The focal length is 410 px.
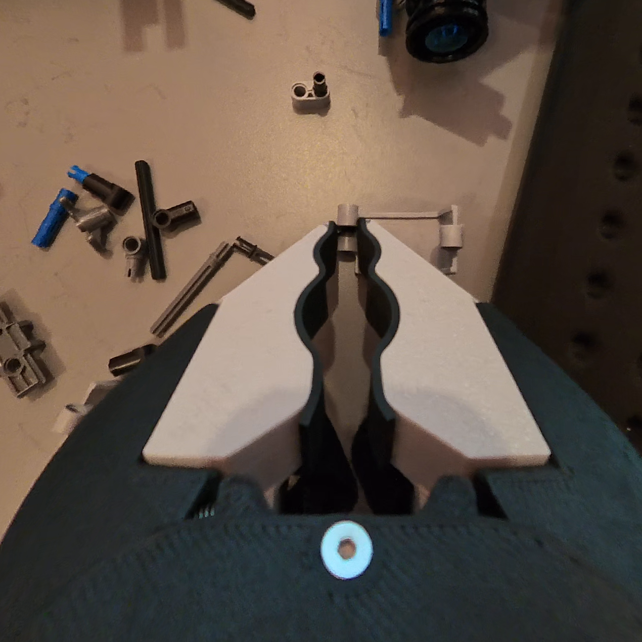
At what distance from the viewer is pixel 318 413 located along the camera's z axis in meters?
0.076

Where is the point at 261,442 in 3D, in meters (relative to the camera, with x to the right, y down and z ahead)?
(-0.009, 0.019, 0.070)

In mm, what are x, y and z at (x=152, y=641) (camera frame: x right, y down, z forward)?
(-17, 33, 49)

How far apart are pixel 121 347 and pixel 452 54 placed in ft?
0.565

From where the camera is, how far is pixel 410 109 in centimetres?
15.4

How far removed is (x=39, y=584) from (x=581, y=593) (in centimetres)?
6.4

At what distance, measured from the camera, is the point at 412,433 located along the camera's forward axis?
6.9 cm

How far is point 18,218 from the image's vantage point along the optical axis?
16.3cm

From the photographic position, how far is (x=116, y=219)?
0.530 feet

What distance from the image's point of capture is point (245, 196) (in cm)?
15.9

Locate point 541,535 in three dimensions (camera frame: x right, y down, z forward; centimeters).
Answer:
(3.0, 2.8, 5.6)

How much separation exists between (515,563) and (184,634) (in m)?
0.037

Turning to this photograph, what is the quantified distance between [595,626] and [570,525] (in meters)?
0.013

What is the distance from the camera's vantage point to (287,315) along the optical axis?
9.3cm

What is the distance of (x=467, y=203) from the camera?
0.154m

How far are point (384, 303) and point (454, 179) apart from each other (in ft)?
0.280

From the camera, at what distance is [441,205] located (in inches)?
6.10
